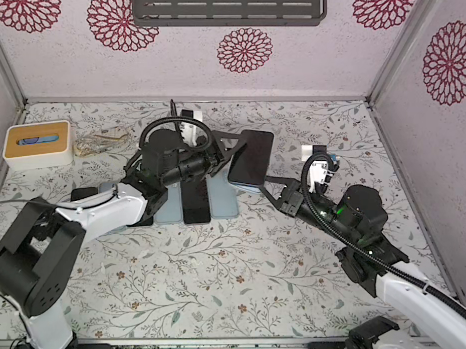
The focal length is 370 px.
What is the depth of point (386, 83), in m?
1.20
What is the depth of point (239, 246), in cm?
92.1
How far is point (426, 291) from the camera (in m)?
0.53
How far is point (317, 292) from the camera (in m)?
0.85
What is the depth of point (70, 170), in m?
1.06
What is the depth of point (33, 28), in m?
1.07
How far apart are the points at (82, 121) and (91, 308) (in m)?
0.57
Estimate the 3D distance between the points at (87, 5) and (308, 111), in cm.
75.3
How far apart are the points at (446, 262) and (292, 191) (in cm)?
58.0
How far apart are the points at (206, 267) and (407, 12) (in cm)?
88.5
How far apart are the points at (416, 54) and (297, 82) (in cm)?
34.3
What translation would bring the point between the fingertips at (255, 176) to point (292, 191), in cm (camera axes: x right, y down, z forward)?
5.8, 2.2, -5.1
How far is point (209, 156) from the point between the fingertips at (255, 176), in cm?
10.2
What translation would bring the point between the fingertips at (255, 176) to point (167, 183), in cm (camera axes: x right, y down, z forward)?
-17.3, 1.2, -0.6
